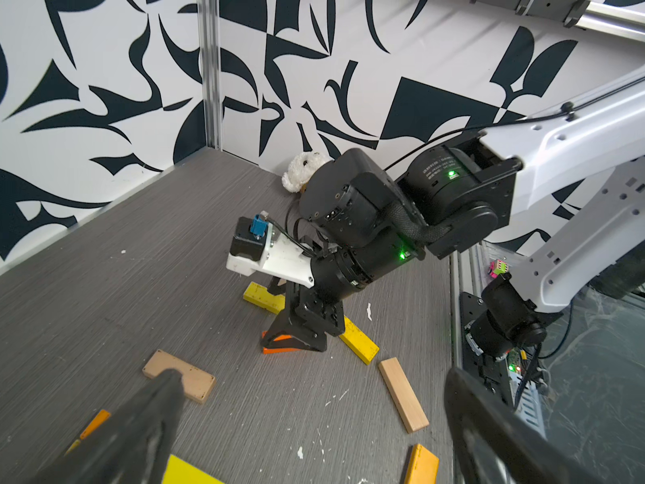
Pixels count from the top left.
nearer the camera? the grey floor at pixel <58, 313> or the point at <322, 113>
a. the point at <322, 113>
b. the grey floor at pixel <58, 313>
b.
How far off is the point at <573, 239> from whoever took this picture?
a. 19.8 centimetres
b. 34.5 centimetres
b.
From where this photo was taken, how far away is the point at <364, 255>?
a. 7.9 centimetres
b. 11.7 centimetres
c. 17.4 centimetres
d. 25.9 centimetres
d.
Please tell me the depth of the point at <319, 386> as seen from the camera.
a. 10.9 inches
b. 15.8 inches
b.
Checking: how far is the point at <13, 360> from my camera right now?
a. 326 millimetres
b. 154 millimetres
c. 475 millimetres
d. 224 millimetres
a.
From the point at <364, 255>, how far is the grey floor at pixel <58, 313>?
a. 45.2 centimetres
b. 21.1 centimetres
a.
